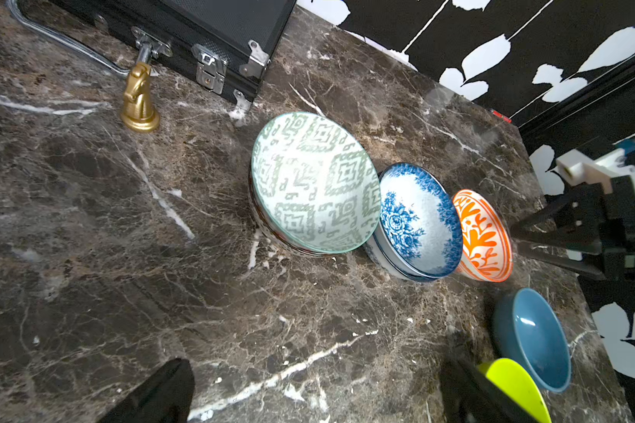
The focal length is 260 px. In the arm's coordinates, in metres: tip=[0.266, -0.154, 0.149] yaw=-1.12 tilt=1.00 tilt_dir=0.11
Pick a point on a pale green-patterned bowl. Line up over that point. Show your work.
Pale green-patterned bowl: at (313, 173)
Going straight down, the gripper lands at: (236, 363)
Error right in the picture ~ 0.047 m
Error up in the picture ~ 0.158 m
Picture right, in the arm's axes = (cos(yaw), sin(yaw)) = (cos(-1.12), sin(-1.12)) = (0.436, -0.900)
Picture up, in the arm's axes = (-sin(yaw), cos(yaw)) = (0.900, 0.436)
Move = error right * picture right + error up * picture up = 0.047 * (0.436, -0.900) + 0.158 * (0.900, 0.436) = (0.163, 0.027) m
Goal = tip + move = (0.266, -0.154) + (0.163, 0.027) = (0.429, -0.127) m
Distance to move = sqrt(0.163**2 + 0.027**2) = 0.165 m
Lined up already (within 0.02 m)? 0.165 >= 0.02, so no
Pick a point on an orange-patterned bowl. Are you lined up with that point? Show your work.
Orange-patterned bowl: at (485, 264)
Going straight down, the gripper lands at: (236, 363)
Error right in the picture ~ 0.285 m
Error up in the picture ~ 0.101 m
Picture right, in the arm's axes = (cos(yaw), sin(yaw)) = (cos(-1.12), sin(-1.12)) = (0.436, -0.900)
Picture up, in the arm's axes = (-sin(yaw), cos(yaw)) = (0.900, 0.436)
Move = error right * picture right + error up * picture up = 0.285 * (0.436, -0.900) + 0.101 * (0.900, 0.436) = (0.215, -0.212) m
Goal = tip + move = (0.266, -0.154) + (0.215, -0.212) = (0.481, -0.366) m
Distance to move = sqrt(0.215**2 + (-0.212)**2) = 0.302 m
Lined up (within 0.02 m)? 0.302 >= 0.02, so no
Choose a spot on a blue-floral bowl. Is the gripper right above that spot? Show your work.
Blue-floral bowl: at (421, 223)
Going straight down, the gripper lands at: (236, 363)
Error right in the picture ~ 0.190 m
Error up in the picture ~ 0.138 m
Picture right, in the arm's axes = (cos(yaw), sin(yaw)) = (cos(-1.12), sin(-1.12)) = (0.436, -0.900)
Picture up, in the arm's axes = (-sin(yaw), cos(yaw)) = (0.900, 0.436)
Move = error right * picture right + error up * picture up = 0.190 * (0.436, -0.900) + 0.138 * (0.900, 0.436) = (0.207, -0.111) m
Goal = tip + move = (0.266, -0.154) + (0.207, -0.111) = (0.473, -0.265) m
Distance to move = sqrt(0.207**2 + (-0.111)**2) = 0.235 m
Lined up (within 0.02 m)? 0.235 >= 0.02, so no
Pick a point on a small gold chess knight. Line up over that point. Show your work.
Small gold chess knight: at (139, 116)
Going straight down, the gripper lands at: (236, 363)
Error right in the picture ~ -0.107 m
Error up in the picture ~ 0.174 m
Picture right, in the arm's axes = (cos(yaw), sin(yaw)) = (cos(-1.12), sin(-1.12)) = (0.436, -0.900)
Picture up, in the arm's axes = (-sin(yaw), cos(yaw)) = (0.900, 0.436)
Move = error right * picture right + error up * picture up = -0.107 * (0.436, -0.900) + 0.174 * (0.900, 0.436) = (0.110, 0.172) m
Goal = tip + move = (0.266, -0.154) + (0.110, 0.172) = (0.376, 0.018) m
Distance to move = sqrt(0.110**2 + 0.172**2) = 0.204 m
Lined up already (within 0.02 m)? 0.204 >= 0.02, so no
